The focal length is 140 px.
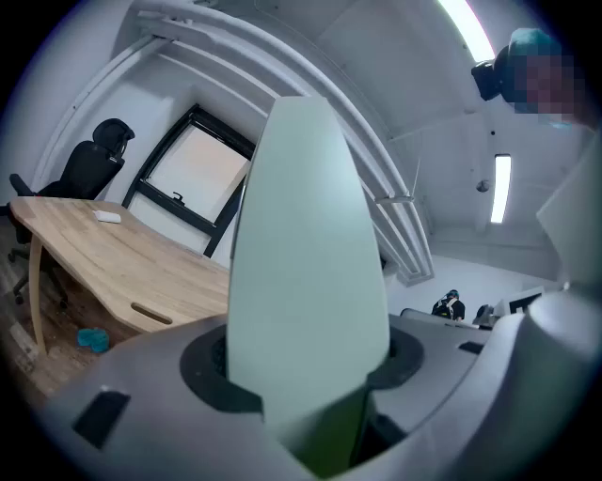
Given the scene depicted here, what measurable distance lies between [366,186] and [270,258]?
1377 mm

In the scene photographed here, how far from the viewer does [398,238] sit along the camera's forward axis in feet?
5.634

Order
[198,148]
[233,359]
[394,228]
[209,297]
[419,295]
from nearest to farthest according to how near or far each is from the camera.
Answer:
[233,359] < [209,297] < [198,148] < [394,228] < [419,295]

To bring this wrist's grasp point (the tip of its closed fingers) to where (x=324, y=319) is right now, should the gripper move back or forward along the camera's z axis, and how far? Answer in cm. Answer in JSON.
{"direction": "back", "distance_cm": 4.9}

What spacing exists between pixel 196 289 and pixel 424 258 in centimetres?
286.2

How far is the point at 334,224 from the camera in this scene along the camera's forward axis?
0.076 m

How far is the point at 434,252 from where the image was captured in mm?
2339

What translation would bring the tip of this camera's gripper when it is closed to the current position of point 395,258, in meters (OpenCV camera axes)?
(1.418, 0.210, 1.833)

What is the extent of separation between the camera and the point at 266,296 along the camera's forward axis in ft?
0.203

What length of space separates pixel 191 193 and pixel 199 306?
0.980 meters

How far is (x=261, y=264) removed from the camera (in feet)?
0.217

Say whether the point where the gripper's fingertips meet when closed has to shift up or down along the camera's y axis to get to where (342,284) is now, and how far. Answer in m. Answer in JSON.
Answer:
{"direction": "up", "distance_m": 0.033}

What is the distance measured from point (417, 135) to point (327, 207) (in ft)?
6.658

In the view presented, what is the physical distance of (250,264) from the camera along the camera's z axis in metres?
0.065

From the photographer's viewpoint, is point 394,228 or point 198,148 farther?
point 394,228

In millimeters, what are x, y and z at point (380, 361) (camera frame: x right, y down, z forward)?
(40, 61, 54)

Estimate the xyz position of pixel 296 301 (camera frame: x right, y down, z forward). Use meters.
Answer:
(-0.002, 0.027, 0.063)

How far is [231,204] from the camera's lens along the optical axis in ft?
3.402

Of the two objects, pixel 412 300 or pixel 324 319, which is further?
pixel 412 300

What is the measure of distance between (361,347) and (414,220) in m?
1.602

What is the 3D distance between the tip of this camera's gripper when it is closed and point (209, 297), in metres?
0.487

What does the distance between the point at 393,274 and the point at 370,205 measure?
1.366m

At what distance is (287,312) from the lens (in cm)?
6.1

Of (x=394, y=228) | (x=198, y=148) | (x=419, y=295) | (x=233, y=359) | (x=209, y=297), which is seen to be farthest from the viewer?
(x=419, y=295)

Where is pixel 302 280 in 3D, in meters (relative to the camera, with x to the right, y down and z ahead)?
(0.000, 0.018, 0.066)

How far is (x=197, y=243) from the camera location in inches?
38.83

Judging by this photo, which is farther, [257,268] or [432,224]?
[432,224]
